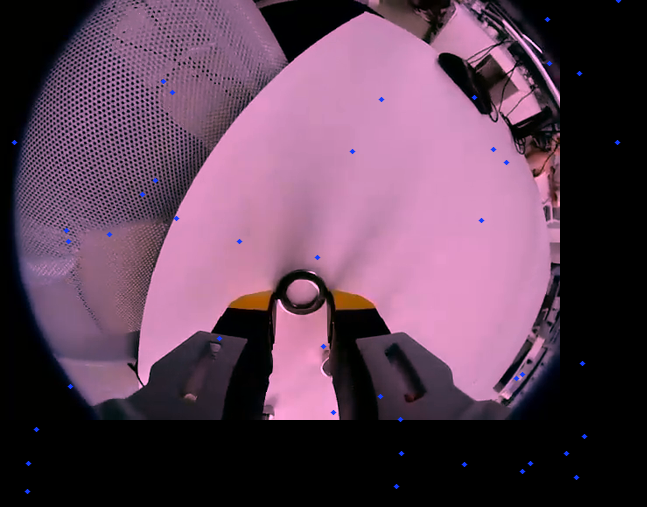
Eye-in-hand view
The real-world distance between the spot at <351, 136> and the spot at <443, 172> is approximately 9.7 cm.
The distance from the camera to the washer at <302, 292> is 12.2 cm.
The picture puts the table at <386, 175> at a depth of 12.9 cm.
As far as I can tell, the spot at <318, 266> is 12.6 cm from the camera.
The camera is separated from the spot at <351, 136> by 13.2 cm.
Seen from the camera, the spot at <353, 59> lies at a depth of 13.8 cm.
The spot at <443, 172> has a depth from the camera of 12.8 cm.
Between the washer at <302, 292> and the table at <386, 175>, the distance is 10.8 cm.
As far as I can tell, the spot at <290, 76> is 13.7 cm from the camera.
